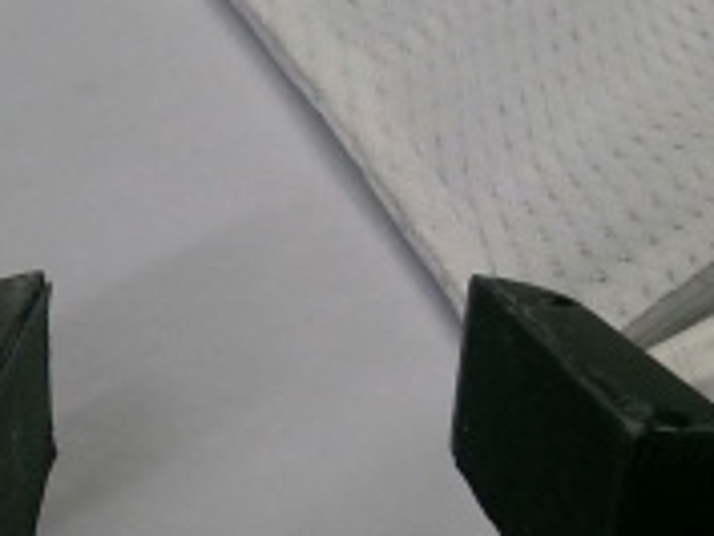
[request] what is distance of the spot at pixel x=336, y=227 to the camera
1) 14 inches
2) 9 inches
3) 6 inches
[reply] 3) 6 inches
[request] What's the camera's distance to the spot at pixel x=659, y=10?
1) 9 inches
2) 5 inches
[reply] 1) 9 inches
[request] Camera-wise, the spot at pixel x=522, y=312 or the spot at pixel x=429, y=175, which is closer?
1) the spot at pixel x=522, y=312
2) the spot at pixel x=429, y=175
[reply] 1) the spot at pixel x=522, y=312
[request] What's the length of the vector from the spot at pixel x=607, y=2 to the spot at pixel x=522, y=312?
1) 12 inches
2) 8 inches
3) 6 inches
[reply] 3) 6 inches
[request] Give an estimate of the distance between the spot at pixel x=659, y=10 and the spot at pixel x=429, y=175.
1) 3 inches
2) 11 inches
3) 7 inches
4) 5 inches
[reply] 1) 3 inches
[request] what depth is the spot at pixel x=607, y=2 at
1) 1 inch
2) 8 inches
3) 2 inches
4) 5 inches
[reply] 2) 8 inches
